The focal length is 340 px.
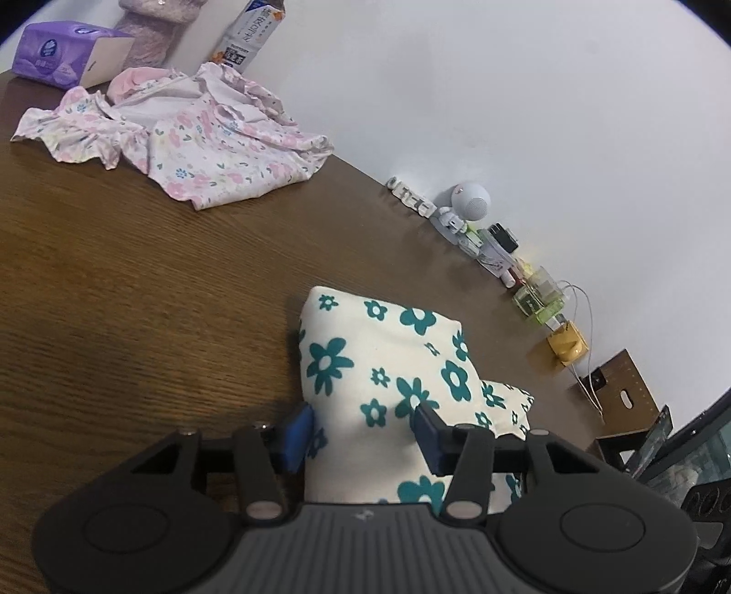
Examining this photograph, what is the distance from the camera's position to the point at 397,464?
0.14m

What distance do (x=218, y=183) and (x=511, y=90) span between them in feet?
1.95

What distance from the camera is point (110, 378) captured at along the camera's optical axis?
0.383 ft

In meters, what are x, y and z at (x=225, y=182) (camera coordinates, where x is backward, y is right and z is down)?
(-0.240, -0.113, -0.119)

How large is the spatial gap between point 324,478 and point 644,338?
5.723ft

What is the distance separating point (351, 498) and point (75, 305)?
157 mm

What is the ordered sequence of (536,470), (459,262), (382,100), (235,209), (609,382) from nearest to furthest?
(536,470) → (235,209) → (382,100) → (459,262) → (609,382)

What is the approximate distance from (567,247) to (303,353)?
0.93 meters

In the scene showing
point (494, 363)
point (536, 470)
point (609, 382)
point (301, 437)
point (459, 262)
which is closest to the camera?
point (536, 470)

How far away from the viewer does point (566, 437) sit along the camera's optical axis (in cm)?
44.4

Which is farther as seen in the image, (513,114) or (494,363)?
(513,114)

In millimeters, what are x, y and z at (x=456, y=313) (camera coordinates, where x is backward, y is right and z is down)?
(-427, 118, -21)

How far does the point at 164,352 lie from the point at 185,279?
0.178 ft

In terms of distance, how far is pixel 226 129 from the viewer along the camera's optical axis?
283 millimetres

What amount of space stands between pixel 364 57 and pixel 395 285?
0.41 metres

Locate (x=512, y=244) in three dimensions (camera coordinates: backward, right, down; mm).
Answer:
(-731, 347, -203)

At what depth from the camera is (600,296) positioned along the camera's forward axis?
1.03m

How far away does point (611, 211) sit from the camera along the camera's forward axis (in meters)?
0.75

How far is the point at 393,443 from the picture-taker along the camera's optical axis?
150 mm

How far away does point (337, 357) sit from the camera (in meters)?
0.17

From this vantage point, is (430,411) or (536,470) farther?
(430,411)

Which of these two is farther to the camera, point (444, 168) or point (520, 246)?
point (520, 246)

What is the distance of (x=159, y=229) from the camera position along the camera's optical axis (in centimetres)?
18.5
